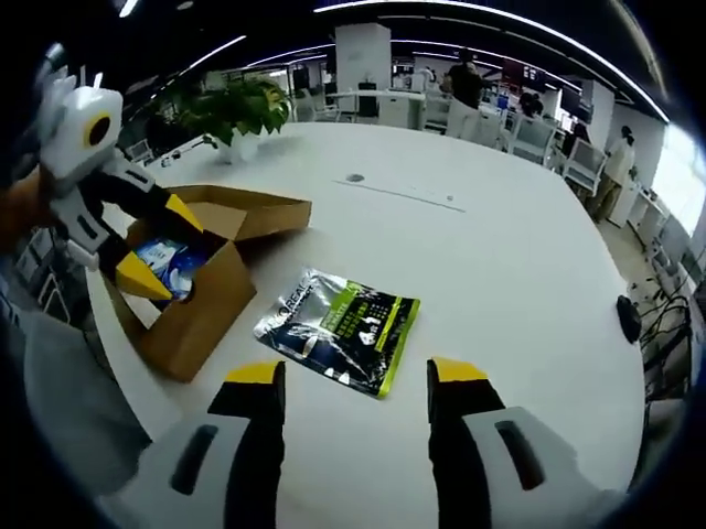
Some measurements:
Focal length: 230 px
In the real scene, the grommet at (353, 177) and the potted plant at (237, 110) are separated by 421mm, point to point.
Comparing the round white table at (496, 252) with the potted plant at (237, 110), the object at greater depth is the potted plant.
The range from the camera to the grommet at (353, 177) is 510mm.
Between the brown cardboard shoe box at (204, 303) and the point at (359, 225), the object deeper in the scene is the point at (359, 225).
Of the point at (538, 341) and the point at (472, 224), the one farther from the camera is the point at (472, 224).
